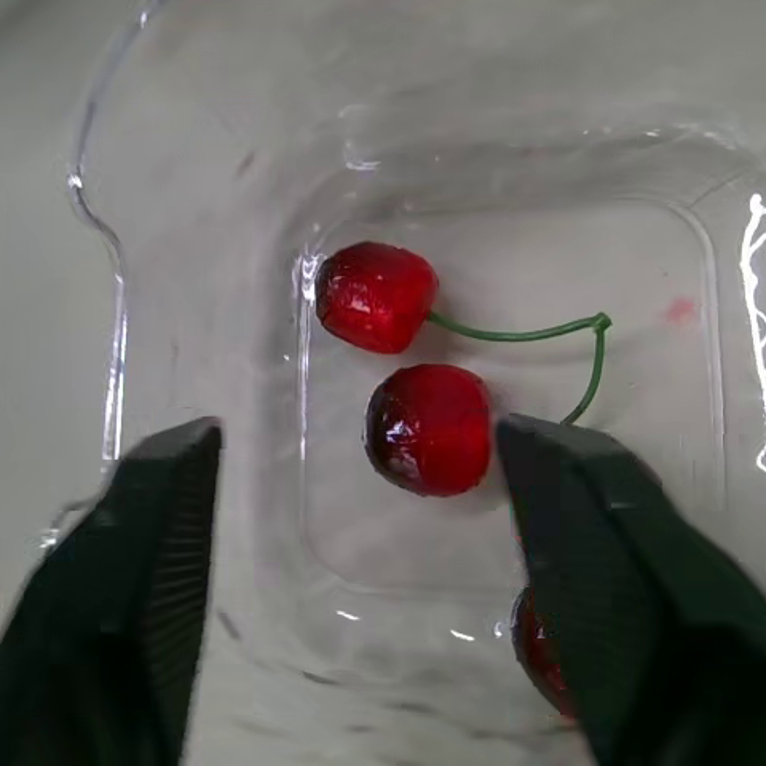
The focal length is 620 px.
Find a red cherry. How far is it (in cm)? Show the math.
Location: (377, 288)
Edge pixels: (320, 271), (426, 317)
Apparent span = √((426 − 320)² + (317 − 271)²) = 116 px
Physical span ≈ 2.8 cm
Distance = focal length × physical span ÷ apparent span = 620 × 2.8 ÷ 116 = 15.0 cm
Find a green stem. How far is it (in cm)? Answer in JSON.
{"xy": [597, 323], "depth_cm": 15.1}
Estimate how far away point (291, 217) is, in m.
0.175
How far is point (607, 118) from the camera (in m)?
0.152
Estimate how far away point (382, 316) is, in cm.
14.3
